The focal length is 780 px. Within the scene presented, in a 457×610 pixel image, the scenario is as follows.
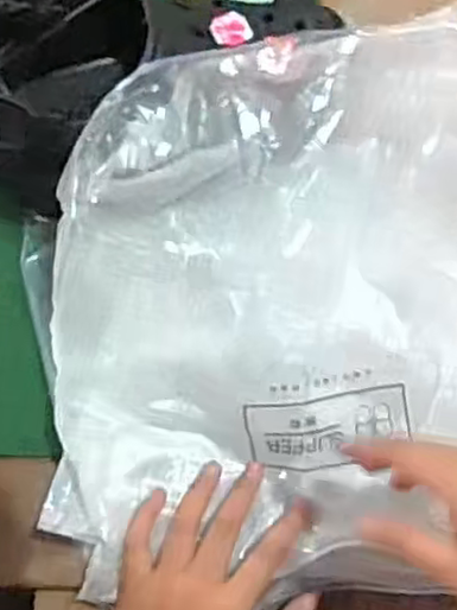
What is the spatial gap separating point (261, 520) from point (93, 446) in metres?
0.109

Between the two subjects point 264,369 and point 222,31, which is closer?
point 264,369

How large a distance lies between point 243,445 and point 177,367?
2.44 inches

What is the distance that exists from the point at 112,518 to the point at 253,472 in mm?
88

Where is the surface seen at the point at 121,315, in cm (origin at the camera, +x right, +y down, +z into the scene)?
(-6.2, 0.7, 46.6)

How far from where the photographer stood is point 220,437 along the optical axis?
46.9 cm

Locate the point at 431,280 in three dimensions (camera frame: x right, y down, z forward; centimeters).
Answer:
(11.8, -1.4, 45.3)

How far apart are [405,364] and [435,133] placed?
132mm

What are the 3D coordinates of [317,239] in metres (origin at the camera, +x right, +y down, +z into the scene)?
(0.051, -0.037, 0.451)

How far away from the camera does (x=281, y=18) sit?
0.513 meters

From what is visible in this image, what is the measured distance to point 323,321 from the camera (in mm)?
455

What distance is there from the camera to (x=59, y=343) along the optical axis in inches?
18.31

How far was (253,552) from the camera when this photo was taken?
437mm

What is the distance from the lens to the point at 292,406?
17.88 inches

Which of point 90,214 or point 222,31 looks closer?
point 90,214

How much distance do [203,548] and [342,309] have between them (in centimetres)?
16.1

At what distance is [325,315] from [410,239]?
0.065 m

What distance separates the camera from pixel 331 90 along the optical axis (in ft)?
1.467

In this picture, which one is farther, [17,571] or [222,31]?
[222,31]

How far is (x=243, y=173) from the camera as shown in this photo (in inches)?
17.64

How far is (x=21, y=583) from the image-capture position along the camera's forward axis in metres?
0.451
